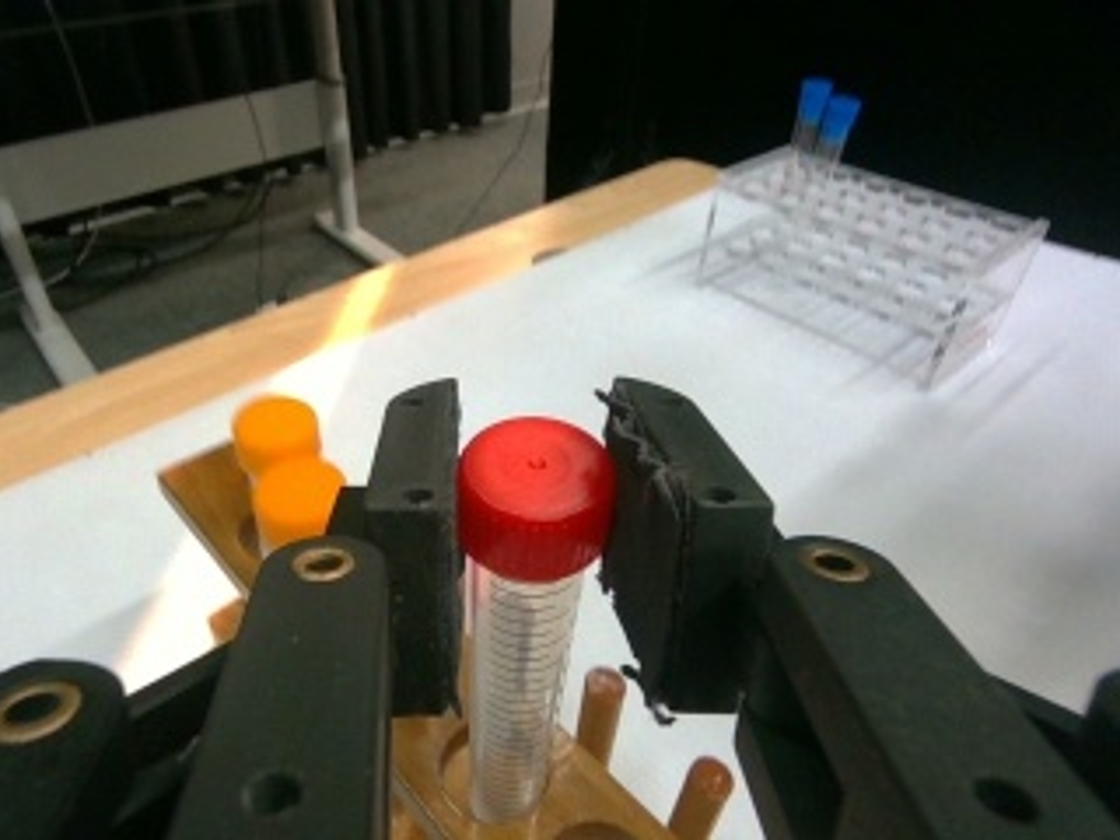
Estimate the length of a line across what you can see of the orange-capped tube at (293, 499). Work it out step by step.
Actual span ~ 2.0 cm
Edges: (256, 514), (341, 482)
Span in pixels = sqrt((341 - 256)**2 + (514 - 482)**2) = 91 px
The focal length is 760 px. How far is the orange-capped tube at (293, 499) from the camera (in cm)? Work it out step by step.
Distance from the camera = focal length * actual span / span in pixels = 760 * 2.0 / 91 = 16.7 cm
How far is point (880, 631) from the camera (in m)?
0.061
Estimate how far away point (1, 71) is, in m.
1.676
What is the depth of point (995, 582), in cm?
30.3
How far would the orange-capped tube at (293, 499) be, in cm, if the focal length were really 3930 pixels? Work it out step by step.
Distance from the camera = focal length * actual span / span in pixels = 3930 * 2.0 / 91 = 86.4 cm
